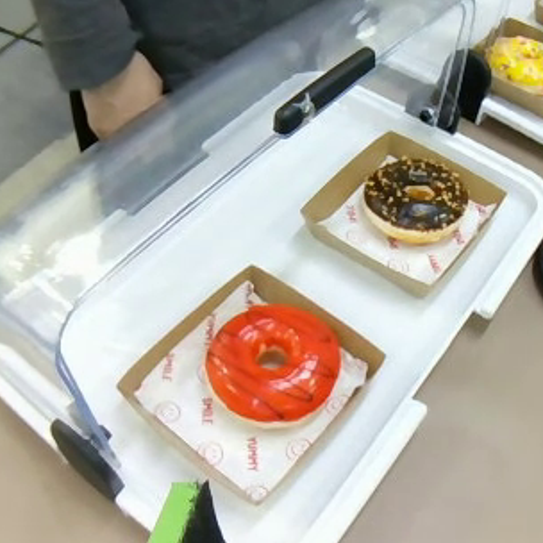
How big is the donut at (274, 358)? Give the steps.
Actual size ≈ 8.8 cm
Opposite edges: (216, 336), (329, 393)
Size in pixels = √((329 - 216)² + (393 - 336)²) = 127 px
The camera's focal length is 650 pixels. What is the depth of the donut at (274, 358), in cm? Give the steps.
Distance = focal length × actual size / size in pixels = 650 × 8.8 / 127 = 45.0 cm
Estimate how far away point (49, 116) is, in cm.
191.9
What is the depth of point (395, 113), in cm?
63.7
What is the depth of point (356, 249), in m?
0.52
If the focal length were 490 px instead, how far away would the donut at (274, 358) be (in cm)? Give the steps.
Distance = focal length × actual size / size in pixels = 490 × 8.8 / 127 = 34.0 cm
